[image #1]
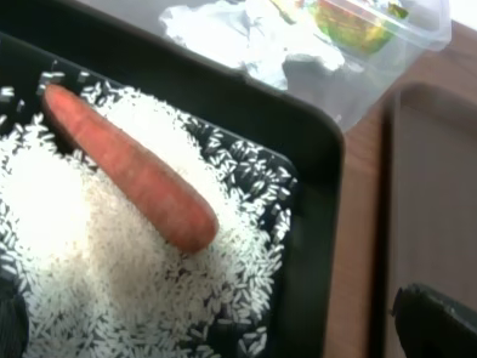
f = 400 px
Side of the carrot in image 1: left.
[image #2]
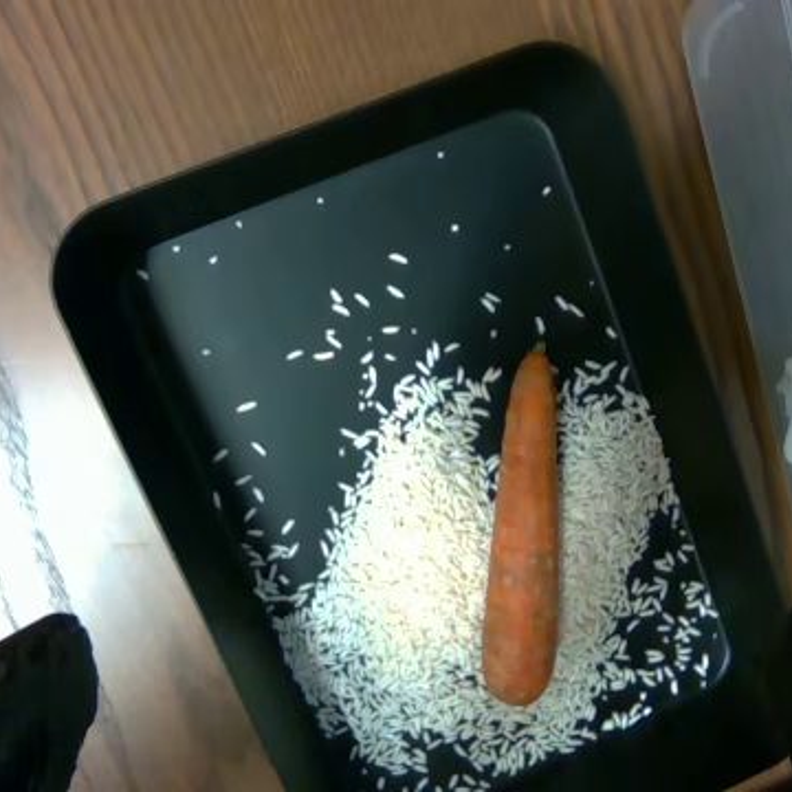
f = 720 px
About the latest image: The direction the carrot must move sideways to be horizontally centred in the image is left.
